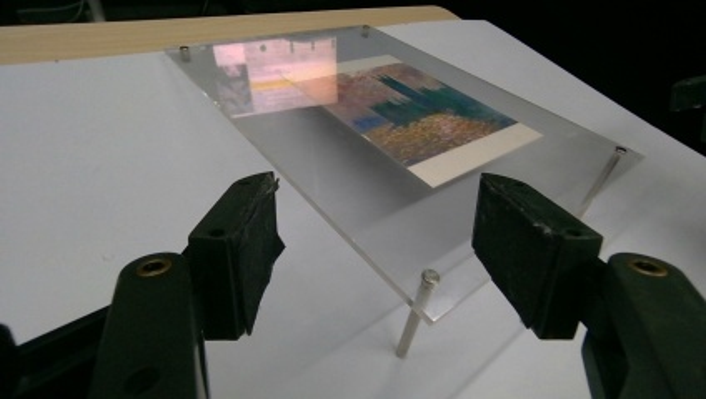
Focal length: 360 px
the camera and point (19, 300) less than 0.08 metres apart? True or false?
false
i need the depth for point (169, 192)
around 23.8 centimetres
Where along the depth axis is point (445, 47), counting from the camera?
around 49.3 centimetres
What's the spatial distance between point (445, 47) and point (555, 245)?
around 48.2 centimetres
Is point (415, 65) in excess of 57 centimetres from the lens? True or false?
false
